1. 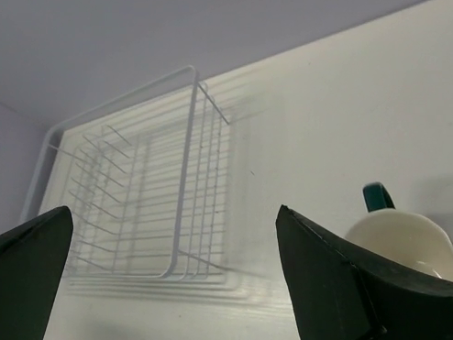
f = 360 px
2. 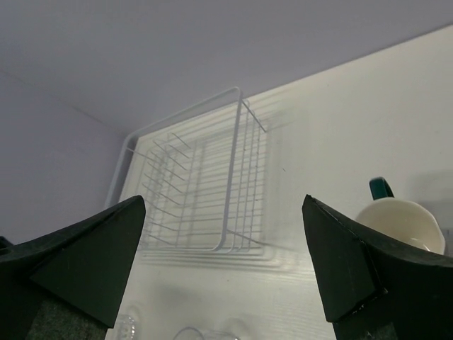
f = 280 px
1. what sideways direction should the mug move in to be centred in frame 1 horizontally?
Left
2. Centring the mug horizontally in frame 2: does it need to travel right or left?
Left
